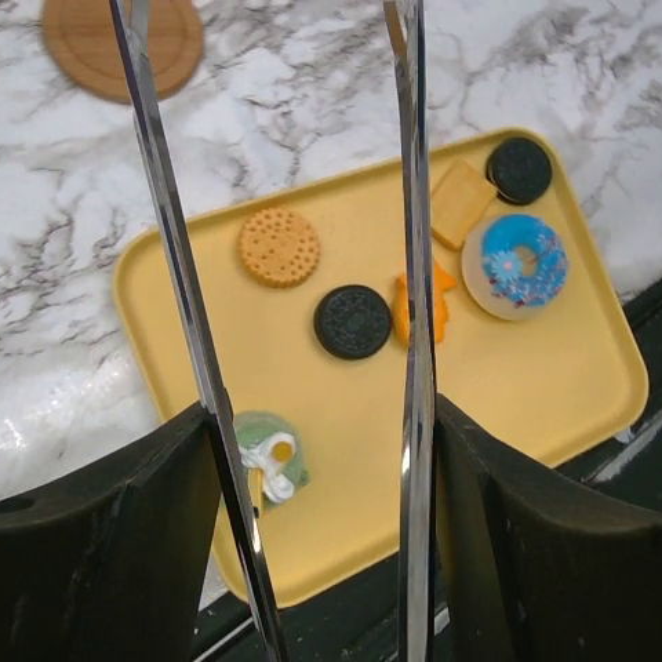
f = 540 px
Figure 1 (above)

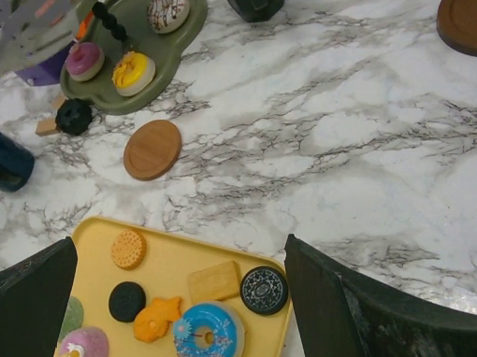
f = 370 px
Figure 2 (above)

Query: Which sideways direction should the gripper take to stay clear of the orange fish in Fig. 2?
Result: Right
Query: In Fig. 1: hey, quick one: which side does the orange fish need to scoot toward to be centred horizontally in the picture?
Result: Left
